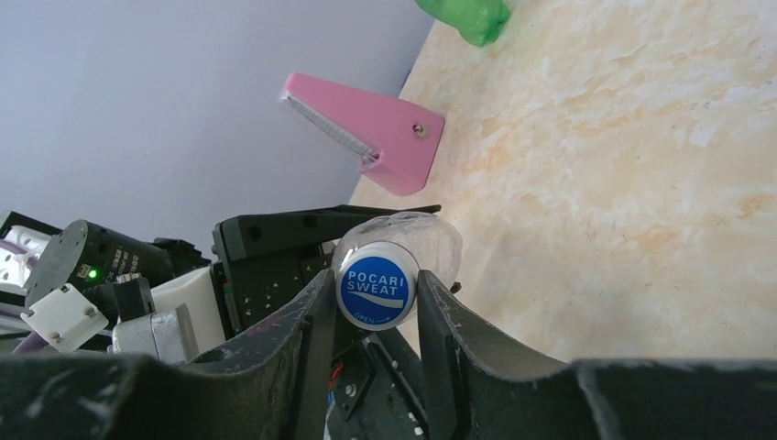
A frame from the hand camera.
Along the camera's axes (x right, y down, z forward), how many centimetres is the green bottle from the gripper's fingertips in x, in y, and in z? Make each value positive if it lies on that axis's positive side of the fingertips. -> (11.2, -26.6, 32.4)
